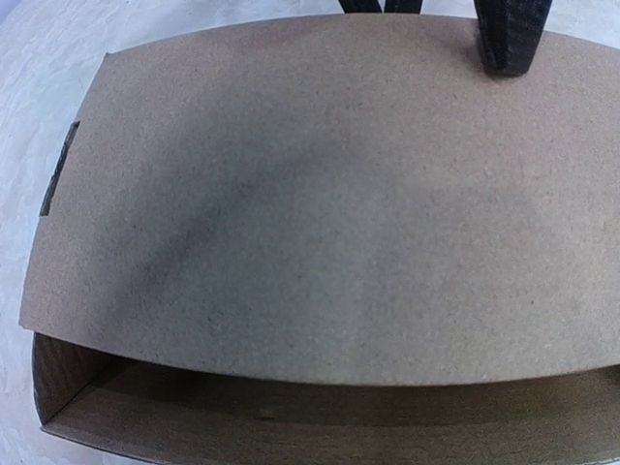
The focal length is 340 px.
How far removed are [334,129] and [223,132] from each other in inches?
0.92

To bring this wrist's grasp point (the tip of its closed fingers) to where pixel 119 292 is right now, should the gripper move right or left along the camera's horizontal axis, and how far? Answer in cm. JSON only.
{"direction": "left", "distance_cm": 3.9}

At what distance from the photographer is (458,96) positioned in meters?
0.065

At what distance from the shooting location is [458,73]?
67 millimetres

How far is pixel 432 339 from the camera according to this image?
2.01 inches

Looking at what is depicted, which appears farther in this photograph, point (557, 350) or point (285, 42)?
point (285, 42)

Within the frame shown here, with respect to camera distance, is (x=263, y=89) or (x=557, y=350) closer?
(x=557, y=350)

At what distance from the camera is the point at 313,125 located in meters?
0.066

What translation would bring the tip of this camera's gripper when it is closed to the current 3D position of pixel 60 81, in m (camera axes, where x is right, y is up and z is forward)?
(-0.172, 0.154, 0.080)

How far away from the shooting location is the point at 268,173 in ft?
0.209

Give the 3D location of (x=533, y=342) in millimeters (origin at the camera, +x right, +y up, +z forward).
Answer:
(38, -19, 48)

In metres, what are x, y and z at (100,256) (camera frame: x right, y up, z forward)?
(-0.044, -0.005, 0.062)

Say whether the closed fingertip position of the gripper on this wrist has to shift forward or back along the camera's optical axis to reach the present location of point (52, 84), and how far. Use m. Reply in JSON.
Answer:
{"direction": "forward", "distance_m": 0.081}

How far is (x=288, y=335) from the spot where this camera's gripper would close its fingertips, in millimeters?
52

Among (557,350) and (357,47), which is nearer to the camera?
(557,350)

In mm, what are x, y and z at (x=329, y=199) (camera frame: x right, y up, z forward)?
(3, 6, 61)

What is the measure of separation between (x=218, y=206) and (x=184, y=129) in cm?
2.2

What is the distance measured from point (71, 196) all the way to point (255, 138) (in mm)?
47

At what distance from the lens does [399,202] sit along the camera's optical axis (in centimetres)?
5.9

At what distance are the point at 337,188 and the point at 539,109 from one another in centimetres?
5.0

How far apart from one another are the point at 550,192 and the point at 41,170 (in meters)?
0.226

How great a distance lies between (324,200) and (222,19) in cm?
15.8

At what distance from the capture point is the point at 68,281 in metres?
0.061

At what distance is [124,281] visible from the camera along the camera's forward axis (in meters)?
0.061

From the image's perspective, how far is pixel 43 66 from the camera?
7.38 inches
